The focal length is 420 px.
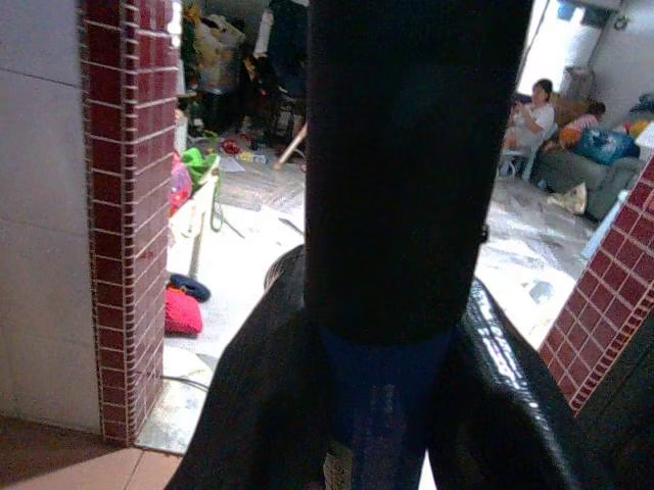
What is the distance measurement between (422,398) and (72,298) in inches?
31.29

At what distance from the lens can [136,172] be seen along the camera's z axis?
613 millimetres

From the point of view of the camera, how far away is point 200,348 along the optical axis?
1.157m

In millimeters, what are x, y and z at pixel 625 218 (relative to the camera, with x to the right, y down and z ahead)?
(566, -36, 785)

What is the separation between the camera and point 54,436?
0.866 metres

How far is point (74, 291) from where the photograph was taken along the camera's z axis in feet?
2.317

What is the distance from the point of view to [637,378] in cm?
73.4

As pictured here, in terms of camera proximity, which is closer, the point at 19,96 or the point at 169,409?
the point at 19,96

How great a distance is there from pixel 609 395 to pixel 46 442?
1102 millimetres

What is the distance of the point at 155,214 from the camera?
73.9 centimetres

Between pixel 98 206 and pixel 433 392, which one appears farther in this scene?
pixel 98 206

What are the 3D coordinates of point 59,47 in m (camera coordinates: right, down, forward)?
(-0.338, -0.242, 0.529)

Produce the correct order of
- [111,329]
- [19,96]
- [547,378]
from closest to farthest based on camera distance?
[547,378] < [19,96] < [111,329]

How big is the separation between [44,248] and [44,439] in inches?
17.87

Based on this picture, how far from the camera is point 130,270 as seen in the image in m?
0.678

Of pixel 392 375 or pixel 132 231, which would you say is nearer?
pixel 392 375

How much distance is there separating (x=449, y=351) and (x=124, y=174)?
0.628 meters

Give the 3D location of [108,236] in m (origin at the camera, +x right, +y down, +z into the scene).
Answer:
(-0.338, -0.003, 0.645)

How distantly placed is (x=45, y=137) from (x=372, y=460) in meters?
0.678

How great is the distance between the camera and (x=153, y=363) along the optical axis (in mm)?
910

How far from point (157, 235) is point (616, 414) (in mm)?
915

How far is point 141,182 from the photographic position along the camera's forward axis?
63.9 cm

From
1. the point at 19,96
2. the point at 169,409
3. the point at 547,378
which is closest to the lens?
the point at 547,378
